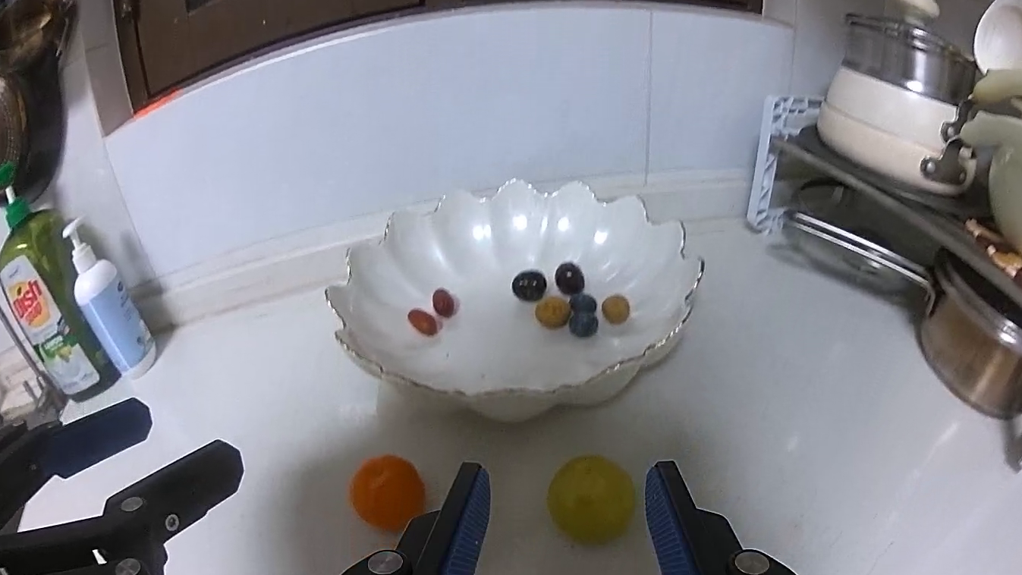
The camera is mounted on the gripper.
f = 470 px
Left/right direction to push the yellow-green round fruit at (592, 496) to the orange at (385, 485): left.
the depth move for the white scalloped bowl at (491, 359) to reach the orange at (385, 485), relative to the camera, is closer
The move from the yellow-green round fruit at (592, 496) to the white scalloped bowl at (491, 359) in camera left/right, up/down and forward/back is 7 centimeters left, 7 centimeters up and 12 centimeters forward.
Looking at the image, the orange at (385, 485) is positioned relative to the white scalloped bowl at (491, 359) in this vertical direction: down.
